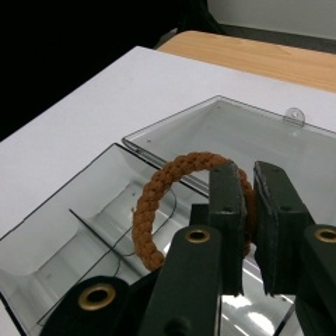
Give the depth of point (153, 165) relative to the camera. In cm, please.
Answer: 23 centimetres
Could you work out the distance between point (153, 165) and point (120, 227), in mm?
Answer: 62 millimetres
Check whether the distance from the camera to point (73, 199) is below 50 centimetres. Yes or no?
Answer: yes
